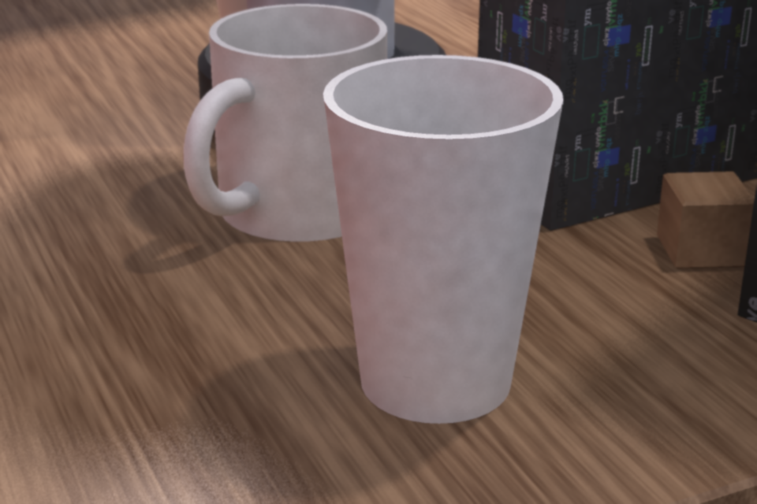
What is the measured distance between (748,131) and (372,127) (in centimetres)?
27.0

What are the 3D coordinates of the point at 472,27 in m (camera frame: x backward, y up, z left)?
(-0.807, 0.139, -0.058)

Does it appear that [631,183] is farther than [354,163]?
Yes

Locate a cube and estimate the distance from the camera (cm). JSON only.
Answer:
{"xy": [705, 220], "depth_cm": 51.2}

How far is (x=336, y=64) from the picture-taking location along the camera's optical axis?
513 millimetres

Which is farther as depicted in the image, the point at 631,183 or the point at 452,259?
the point at 631,183

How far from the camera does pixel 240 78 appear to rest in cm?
51.6

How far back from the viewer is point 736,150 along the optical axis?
58.8 centimetres

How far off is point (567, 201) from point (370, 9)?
0.479ft

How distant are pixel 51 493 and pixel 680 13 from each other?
1.039ft

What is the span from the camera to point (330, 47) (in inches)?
22.72

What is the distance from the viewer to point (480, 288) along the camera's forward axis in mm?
400

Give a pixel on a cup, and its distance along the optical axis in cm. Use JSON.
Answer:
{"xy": [440, 224], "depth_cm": 38.4}

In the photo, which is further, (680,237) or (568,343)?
(680,237)

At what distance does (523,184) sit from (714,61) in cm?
20.8

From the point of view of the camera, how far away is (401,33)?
2.242 ft

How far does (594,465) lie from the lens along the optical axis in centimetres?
40.7

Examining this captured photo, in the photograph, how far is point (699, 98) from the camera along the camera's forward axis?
0.563 m

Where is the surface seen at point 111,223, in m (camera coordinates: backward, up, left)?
(-0.560, 0.012, 0.115)
